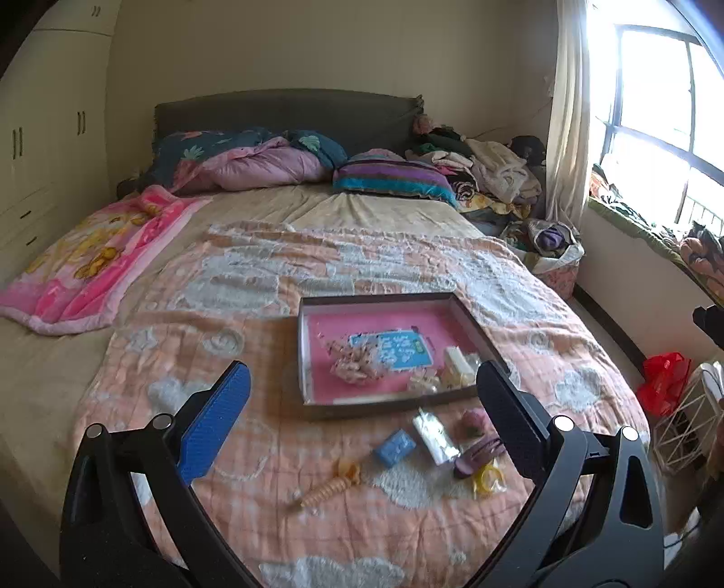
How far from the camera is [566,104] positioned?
118.4 centimetres

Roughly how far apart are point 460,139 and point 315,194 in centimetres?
135.0

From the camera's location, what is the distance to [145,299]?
1.549 ft

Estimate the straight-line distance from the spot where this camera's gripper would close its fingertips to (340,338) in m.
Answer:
0.331

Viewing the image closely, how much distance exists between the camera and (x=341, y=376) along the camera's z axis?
353mm

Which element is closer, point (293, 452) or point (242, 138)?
point (293, 452)

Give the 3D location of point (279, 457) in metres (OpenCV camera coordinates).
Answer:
(-0.094, 0.196, 0.270)

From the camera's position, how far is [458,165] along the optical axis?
5.227 feet

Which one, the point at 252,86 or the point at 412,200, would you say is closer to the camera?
the point at 412,200

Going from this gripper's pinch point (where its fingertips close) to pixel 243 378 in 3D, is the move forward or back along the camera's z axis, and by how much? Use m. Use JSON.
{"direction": "back", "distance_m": 0.029}

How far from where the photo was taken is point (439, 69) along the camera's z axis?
175.0cm

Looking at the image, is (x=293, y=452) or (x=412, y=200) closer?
(x=293, y=452)

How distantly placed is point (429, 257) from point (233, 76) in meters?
2.178

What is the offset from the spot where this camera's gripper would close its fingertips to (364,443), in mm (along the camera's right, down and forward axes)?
(3, 153, 169)

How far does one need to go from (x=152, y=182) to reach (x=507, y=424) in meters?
1.565

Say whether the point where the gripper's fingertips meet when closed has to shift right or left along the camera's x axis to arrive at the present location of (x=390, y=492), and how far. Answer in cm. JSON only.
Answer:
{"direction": "right", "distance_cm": 3.3}

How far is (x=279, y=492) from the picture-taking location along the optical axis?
23.5 centimetres

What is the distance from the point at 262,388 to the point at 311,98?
208.6cm

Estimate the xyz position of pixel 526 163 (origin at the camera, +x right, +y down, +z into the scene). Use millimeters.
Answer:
(1256, -944, 1698)

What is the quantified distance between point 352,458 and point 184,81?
2.680m

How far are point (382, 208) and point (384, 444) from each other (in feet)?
3.194

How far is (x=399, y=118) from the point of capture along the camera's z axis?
1849mm

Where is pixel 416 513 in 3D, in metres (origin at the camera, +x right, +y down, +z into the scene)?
(0.062, 0.250, 0.230)

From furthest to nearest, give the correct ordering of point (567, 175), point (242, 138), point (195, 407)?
1. point (567, 175)
2. point (242, 138)
3. point (195, 407)

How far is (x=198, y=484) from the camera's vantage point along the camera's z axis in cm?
21.8

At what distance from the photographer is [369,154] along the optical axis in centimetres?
146.4

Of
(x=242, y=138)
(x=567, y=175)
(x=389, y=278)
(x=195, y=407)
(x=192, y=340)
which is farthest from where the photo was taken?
(x=567, y=175)
